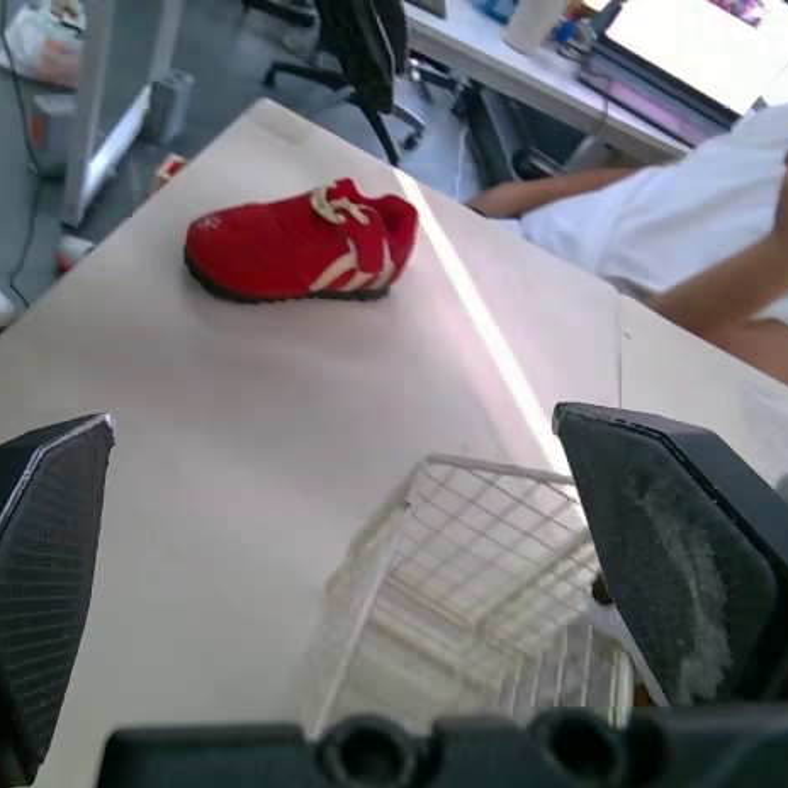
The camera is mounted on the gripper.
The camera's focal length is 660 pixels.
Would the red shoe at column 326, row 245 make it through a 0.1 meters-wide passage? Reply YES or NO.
YES
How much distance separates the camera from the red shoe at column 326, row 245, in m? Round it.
0.42
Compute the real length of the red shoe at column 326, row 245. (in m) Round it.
0.15
